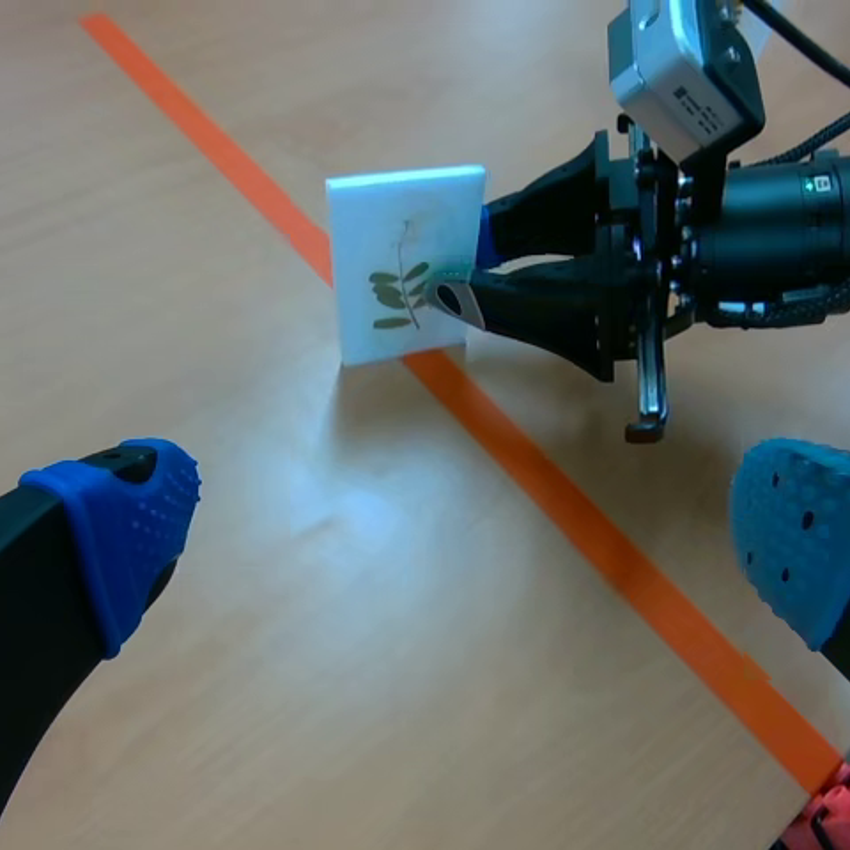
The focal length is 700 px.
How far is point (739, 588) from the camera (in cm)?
27.0
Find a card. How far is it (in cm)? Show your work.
Pixel: (404, 268)
Endpoints: (334, 271), (473, 260)
Size in the image = sqrt((473 - 334)^2 + (271 - 260)^2) = 139 px
Real size: about 5.7 cm
Distance = focal length * real size / size in the image = 700 * 5.7 / 139 = 28.7 cm
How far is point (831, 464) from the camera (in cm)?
8.7
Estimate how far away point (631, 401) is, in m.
0.31
